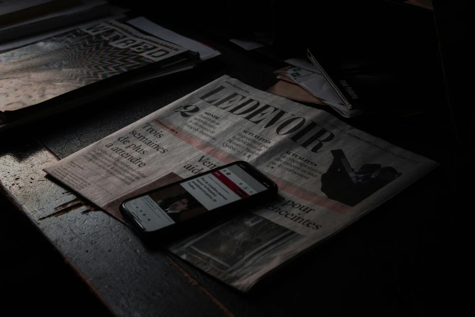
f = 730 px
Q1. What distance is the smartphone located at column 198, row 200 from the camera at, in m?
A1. 0.664

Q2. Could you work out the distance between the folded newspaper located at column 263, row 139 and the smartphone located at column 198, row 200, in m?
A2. 0.131

